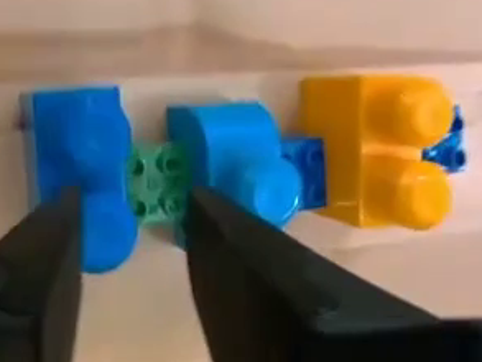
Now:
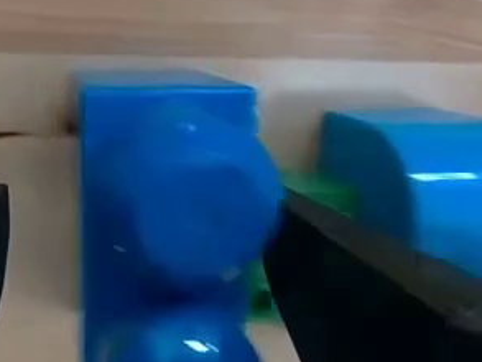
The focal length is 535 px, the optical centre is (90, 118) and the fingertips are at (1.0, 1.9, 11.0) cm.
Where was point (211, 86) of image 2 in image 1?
[98, 87]
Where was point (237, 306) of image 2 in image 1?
[119, 194]
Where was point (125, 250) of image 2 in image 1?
[63, 167]
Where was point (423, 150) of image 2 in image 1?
[211, 119]
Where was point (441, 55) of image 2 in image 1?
[227, 69]
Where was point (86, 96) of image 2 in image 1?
[35, 96]
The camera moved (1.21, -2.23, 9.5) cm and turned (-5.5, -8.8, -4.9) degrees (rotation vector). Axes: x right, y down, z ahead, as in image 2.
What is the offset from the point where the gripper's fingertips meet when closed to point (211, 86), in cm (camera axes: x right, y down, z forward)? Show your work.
Match in image 1: (98, 87)
Lens distortion: small
Corrected for the turn = (98, 87) rotated by (5.5, 8.8, 4.9) degrees = (186, 39)
Shift in y = 39 - 86 = -47 px
Pixels from centre = 39 - 118 = -79 px
Depth = (focal length * move down - pixels from centre * move ahead) / shift = (535 * (-2.23) - (-79) * 9.5) / (-47) = (-1193.05 - (-750.5)) / (-47) = -442.55 / (-47) = 9.4 cm
Right of the camera = (x - centre x) * depth / focal length = (211 - 90) * 9.4 / 535 = 2.1 cm
Down from the camera = (y - centre y) * depth / focal length = (86 - 118) * 9.4 / 535 = -0.6 cm
Offset = (right, down, depth) - fingertips = (2.1, -0.6, 9.4) - (1.0, 1.9, 11.0) = (1.1, -2.5, -1.6) cm
Between the fingers? no
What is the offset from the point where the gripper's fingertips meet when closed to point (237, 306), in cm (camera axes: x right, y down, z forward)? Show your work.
Match in image 1: (119, 194)
Lens distortion: small
Corrected for the turn = (119, 194) rotated by (5.5, 8.8, 4.9) degrees = (198, 149)
Shift in y = 149 - 306 = -157 px
Pixels from centre = 149 - 118 = 31 px
Depth = (focal length * move down - pixels from centre * move ahead) / shift = (535 * (-2.23) - 31 * 9.5) / (-157) = (-1193.05 - 294.5) / (-157) = -1487.55 / (-157) = 9.5 cm
Right of the camera = (x - centre x) * depth / focal length = (237 - 90) * 9.5 / 535 = 2.6 cm
Down from the camera = (y - centre y) * depth / focal length = (306 - 118) * 9.5 / 535 = 3.3 cm
Offset = (right, down, depth) - fingertips = (2.6, 3.3, 9.5) - (1.0, 1.9, 11.0) = (1.6, 1.4, -1.5) cm
Between the fingers? yes
